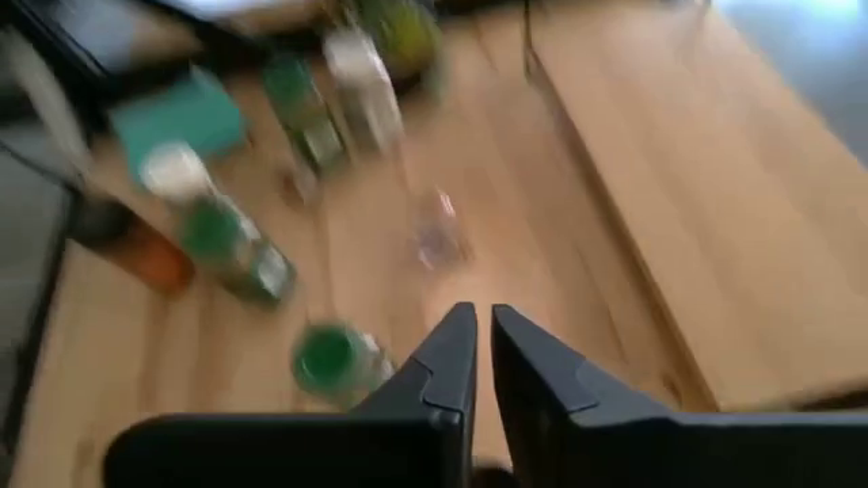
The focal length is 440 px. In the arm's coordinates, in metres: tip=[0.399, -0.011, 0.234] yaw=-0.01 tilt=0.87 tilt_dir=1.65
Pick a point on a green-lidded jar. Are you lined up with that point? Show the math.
Green-lidded jar: pixel (342, 365)
Spot straight below the gripper: (492, 432)
Gap right in the image ≈ -0.083 m
Gap up in the image ≈ 0.025 m
Image right, in the arm's axes = (cos(yaw), sin(yaw)) = (cos(-0.01), sin(-0.01)) = (1.000, -0.010)
Image up, in the arm's axes = (-sin(yaw), cos(yaw)) = (0.010, 1.000)
Move = gap right × image right + gap up × image up = -0.083 × (1.000, -0.010) + 0.025 × (0.010, 1.000) = (-0.083, 0.026) m
New position = tip + move = (0.399, -0.011) + (-0.083, 0.026) = (0.316, 0.015) m
Distance to move = √((-0.083)² + 0.026²) = 0.087 m
Lined up (within 0.02 m)? 0.087 ≥ 0.02, so no
